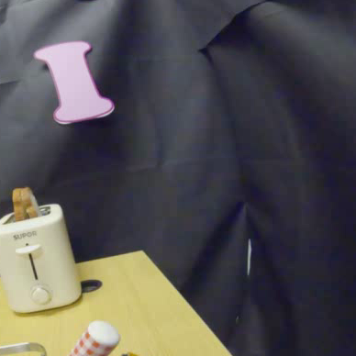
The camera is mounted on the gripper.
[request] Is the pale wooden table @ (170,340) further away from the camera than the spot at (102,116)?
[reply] no
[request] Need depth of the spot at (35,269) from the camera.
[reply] 36.5 centimetres
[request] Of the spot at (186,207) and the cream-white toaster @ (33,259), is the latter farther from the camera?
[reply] no
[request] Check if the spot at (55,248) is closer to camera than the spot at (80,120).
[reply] yes
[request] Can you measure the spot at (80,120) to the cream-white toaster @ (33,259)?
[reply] 44.1 centimetres
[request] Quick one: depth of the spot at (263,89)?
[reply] 64.0 centimetres
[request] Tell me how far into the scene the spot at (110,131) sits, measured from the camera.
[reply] 71.0 centimetres
